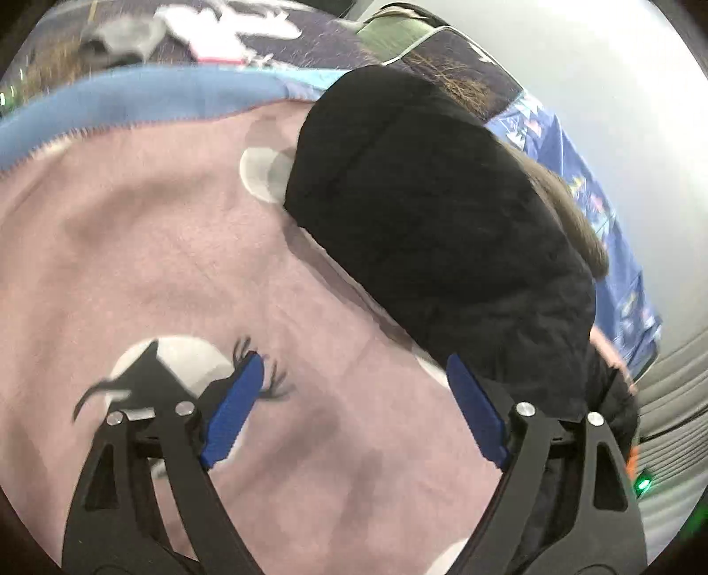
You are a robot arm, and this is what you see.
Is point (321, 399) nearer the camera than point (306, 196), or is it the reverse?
Point (321, 399)

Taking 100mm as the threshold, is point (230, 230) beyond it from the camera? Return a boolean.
True

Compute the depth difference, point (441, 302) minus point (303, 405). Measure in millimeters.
55mm

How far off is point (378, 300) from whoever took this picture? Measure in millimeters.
206mm

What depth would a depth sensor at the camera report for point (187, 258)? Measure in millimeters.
131mm

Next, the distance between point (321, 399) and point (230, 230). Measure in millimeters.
117mm

